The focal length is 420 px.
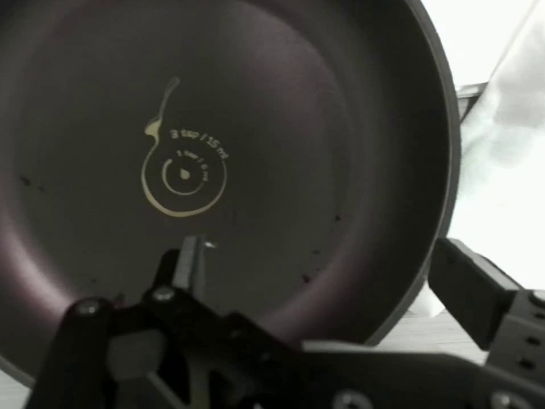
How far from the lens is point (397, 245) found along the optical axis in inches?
10.81

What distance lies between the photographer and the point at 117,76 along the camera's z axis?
26.2 cm

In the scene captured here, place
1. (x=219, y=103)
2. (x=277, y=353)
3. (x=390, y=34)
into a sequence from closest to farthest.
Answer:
(x=277, y=353)
(x=390, y=34)
(x=219, y=103)

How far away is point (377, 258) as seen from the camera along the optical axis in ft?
0.938

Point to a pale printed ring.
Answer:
(185, 176)

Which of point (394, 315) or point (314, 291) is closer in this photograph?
point (394, 315)

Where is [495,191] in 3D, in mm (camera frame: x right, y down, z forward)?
(154, -9, 305)

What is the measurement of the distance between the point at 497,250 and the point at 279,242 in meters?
0.162

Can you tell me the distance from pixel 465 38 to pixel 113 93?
0.733 ft

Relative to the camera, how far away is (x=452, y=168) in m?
0.248

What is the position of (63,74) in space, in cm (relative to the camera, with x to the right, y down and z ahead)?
(-13.3, -8.3, 25.7)

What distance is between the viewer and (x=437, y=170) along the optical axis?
0.831ft

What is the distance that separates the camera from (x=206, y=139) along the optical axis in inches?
11.01

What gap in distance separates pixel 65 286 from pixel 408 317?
261 mm

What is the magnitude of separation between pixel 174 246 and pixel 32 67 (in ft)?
0.485

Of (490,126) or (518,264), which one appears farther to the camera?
(518,264)

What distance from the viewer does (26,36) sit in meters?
0.242

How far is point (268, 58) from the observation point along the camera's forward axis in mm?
273
